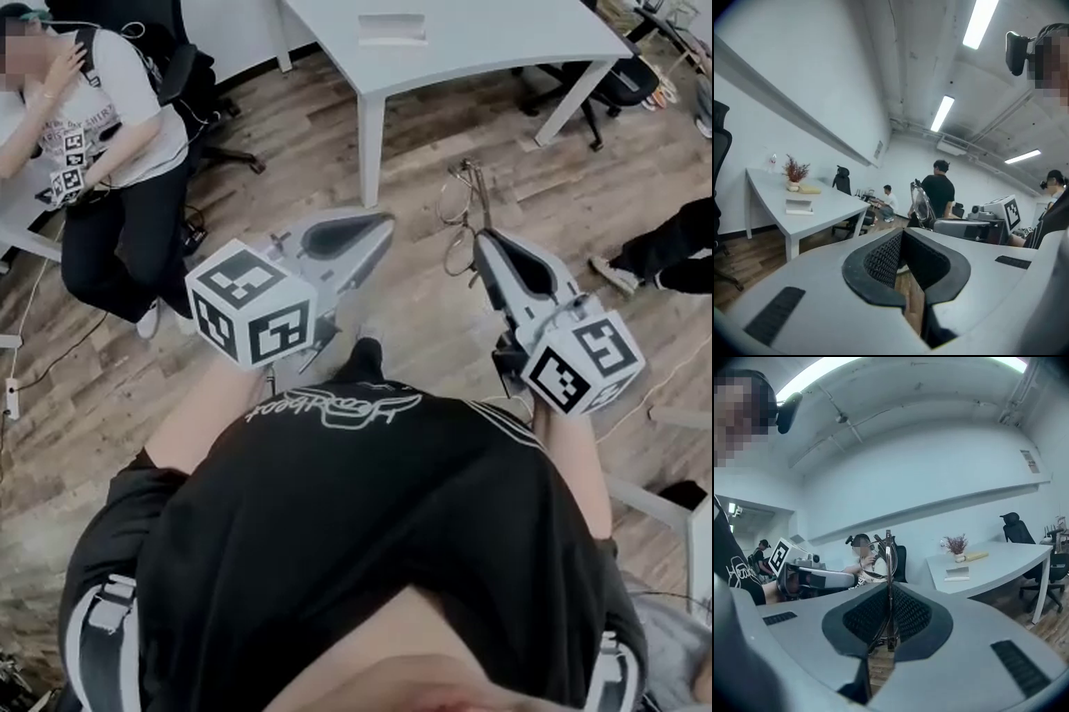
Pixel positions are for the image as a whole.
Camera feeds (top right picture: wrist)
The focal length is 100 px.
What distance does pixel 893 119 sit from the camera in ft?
10.359

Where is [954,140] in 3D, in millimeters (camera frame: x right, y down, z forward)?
(1997, -1189, 2883)

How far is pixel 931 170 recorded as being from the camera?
3.559 metres

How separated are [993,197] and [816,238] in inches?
212.31

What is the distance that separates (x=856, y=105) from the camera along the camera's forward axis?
1592 millimetres

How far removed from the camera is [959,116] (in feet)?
7.238

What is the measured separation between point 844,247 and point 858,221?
4.350 feet

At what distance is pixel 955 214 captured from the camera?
3.020m

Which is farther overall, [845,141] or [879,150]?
[879,150]

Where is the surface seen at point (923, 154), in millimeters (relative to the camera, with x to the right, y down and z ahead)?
(1172, -855, 3667)

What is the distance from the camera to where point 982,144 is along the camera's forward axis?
2864mm

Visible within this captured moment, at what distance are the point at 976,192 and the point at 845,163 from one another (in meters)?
4.365

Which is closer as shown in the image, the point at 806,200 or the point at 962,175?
the point at 806,200

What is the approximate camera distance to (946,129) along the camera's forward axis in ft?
9.610

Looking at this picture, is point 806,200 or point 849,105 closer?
point 806,200

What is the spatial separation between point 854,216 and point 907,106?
2957 millimetres

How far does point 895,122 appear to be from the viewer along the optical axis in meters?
3.209
